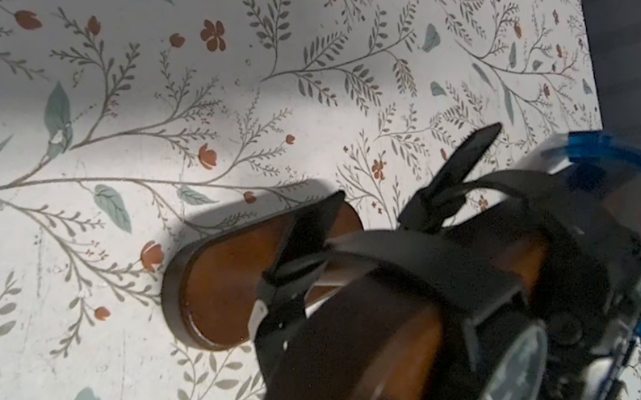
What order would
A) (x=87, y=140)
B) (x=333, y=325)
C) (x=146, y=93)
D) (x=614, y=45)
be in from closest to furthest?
(x=333, y=325) → (x=87, y=140) → (x=146, y=93) → (x=614, y=45)

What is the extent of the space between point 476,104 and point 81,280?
35.8cm

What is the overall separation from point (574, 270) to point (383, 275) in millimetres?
57

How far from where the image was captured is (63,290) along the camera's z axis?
0.672 ft

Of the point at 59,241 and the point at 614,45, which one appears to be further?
the point at 614,45

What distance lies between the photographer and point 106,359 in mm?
216

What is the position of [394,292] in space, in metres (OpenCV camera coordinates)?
(0.014, 0.016, 0.107)

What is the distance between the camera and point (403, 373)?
0.323ft

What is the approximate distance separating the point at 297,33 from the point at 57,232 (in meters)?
0.17

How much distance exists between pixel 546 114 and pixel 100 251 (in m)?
0.49

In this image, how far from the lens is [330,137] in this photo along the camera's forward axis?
0.33m

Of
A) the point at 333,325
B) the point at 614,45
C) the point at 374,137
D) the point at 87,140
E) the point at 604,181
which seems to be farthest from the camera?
the point at 614,45

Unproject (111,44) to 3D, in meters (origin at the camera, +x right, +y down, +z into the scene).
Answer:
(-0.092, -0.064, 0.226)

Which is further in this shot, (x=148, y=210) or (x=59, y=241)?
(x=148, y=210)

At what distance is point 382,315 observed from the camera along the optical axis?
0.10m

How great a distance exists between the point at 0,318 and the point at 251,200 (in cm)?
12.4

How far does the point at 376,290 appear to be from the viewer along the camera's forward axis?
0.354ft

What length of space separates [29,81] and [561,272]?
0.627ft

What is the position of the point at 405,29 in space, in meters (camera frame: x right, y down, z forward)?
(0.062, -0.120, 0.399)

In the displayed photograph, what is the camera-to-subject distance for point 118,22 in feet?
0.75

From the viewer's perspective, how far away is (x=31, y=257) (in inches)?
7.75

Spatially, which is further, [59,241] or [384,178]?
[384,178]

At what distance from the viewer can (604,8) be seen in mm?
749
